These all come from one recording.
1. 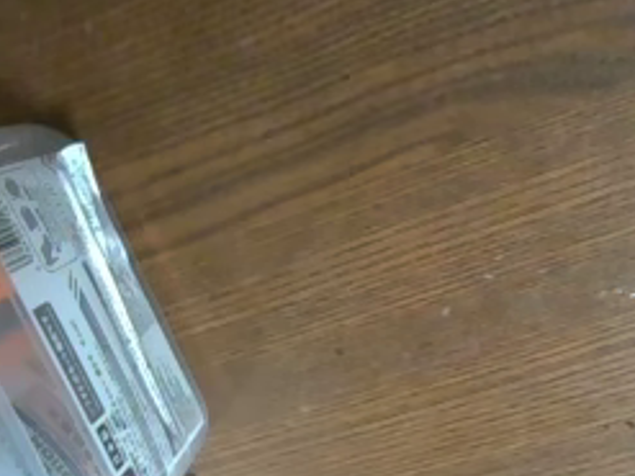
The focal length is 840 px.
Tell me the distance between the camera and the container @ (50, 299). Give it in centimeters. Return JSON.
{"estimate_cm": 21.3}
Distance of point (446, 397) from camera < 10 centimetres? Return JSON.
{"estimate": false}
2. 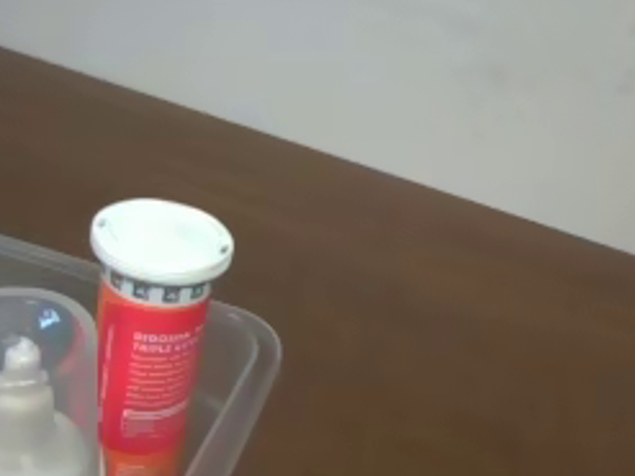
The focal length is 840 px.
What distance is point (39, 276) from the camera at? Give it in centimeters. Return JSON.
{"estimate_cm": 28.8}
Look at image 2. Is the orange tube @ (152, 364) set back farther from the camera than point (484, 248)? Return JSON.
{"estimate": false}
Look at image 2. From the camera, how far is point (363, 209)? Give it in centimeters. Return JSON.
{"estimate_cm": 58.6}
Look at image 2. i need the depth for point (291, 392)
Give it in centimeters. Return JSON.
{"estimate_cm": 39.4}
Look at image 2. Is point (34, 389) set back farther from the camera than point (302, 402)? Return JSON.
{"estimate": false}
